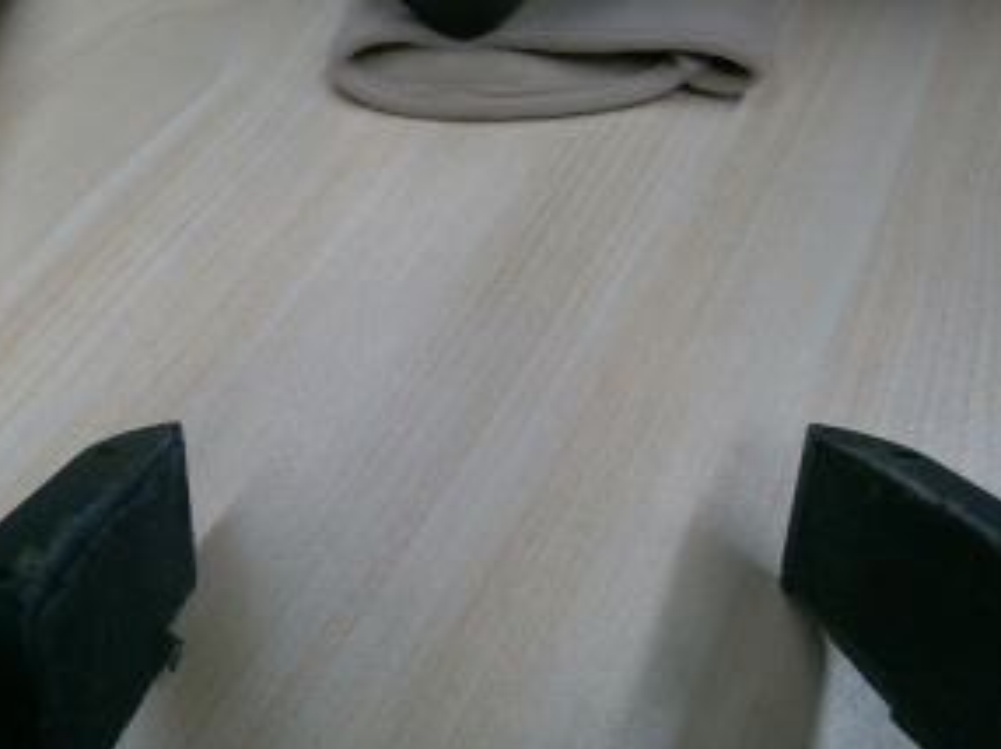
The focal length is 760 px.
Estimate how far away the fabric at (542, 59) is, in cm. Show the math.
True span ≈ 8.4 cm
Edges: (334, 59), (768, 59)
Apparent span = 768 − 334 = 434 px
Depth = focal length × true span / apparent span = 760 × 8.4 / 434 = 14.7 cm
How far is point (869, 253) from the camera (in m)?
0.130
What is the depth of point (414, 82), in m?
0.147
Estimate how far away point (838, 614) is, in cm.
8.3
